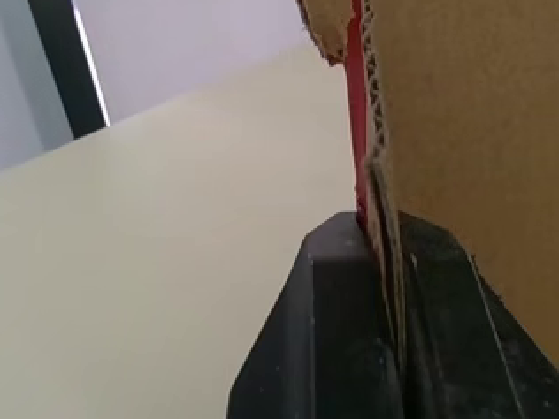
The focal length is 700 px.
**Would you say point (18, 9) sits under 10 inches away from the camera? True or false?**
false

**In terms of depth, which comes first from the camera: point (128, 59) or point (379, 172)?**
point (379, 172)

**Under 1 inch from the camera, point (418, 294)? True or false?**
false

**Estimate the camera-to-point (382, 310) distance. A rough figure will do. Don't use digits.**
three inches

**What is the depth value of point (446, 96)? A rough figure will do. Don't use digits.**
four inches

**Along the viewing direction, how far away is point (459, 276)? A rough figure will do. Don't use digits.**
three inches

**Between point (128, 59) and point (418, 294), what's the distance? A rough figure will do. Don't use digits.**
twenty-six inches

